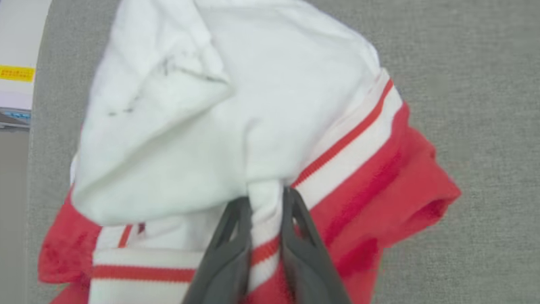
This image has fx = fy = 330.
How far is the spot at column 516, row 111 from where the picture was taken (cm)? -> 20.8 centimetres
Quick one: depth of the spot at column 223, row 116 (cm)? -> 9.4 centimetres
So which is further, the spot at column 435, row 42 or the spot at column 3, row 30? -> The spot at column 3, row 30
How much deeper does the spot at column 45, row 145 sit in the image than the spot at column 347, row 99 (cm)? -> 12.9 centimetres
